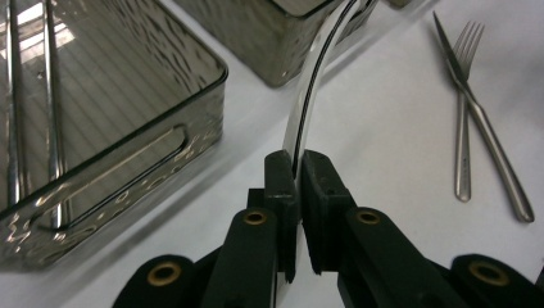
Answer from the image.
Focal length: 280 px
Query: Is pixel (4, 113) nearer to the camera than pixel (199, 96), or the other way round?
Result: Pixel (199, 96) is closer to the camera.
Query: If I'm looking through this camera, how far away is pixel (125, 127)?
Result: About 20.7 cm.
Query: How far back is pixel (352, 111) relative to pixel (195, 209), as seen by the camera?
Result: It's 5.7 cm farther away.
